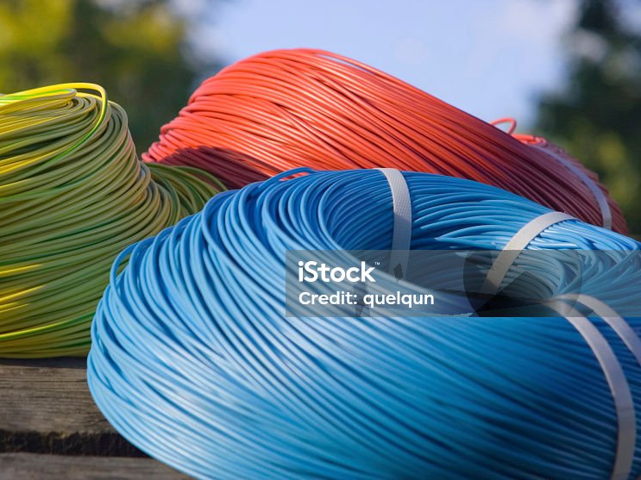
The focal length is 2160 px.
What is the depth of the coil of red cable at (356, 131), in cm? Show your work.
Opposite edges: (144, 155), (622, 215)
Actual size ≈ 29.4 cm
Size in the image = √((622 − 144)² + (215 − 155)²) = 482 px
Distance from the camera = focal length × actual size / size in the image = 2160 × 29.4 / 482 = 131.8 cm
